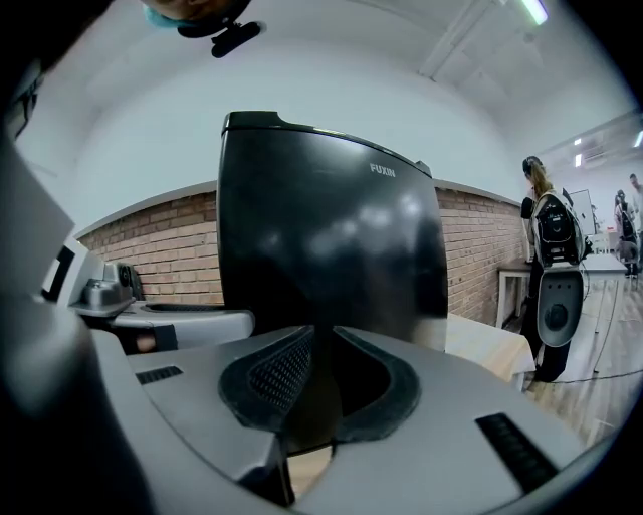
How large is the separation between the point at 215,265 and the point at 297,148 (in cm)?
74.7

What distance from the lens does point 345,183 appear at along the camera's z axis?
0.163 meters

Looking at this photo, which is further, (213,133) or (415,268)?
(213,133)

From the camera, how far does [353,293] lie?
157 mm

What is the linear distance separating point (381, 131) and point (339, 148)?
0.842 metres

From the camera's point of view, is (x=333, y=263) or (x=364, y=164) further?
(x=364, y=164)

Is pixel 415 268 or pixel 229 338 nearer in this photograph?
pixel 229 338

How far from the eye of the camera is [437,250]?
0.804ft

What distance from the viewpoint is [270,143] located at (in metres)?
0.141

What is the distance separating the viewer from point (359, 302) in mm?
158

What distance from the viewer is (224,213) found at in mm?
124

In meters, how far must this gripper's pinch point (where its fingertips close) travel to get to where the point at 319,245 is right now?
0.073

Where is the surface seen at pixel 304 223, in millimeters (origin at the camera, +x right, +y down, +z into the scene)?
(-16, -27, 146)

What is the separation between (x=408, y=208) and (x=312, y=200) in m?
0.155

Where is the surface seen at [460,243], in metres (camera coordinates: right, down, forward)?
(1.009, -0.057, 0.871)

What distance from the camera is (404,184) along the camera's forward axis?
212 mm

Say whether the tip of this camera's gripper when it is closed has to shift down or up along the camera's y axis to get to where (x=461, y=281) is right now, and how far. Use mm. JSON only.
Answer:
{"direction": "down", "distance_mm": 159}

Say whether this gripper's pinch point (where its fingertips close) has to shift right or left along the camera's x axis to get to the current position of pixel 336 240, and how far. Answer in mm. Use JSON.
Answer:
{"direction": "right", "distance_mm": 22}

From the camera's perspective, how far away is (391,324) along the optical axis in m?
0.176

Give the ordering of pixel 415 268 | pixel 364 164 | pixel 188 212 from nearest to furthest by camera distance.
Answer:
pixel 364 164 < pixel 415 268 < pixel 188 212

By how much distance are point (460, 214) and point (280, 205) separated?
1343 mm

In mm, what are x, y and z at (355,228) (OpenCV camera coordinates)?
(37, -25, 164)

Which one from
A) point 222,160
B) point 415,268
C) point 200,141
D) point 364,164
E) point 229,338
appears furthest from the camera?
point 200,141

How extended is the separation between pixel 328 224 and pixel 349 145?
113 mm

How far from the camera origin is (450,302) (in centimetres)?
83.0

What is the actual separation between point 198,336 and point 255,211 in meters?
0.111

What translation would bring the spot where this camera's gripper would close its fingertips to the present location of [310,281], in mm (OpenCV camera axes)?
(-3, -25, 37)
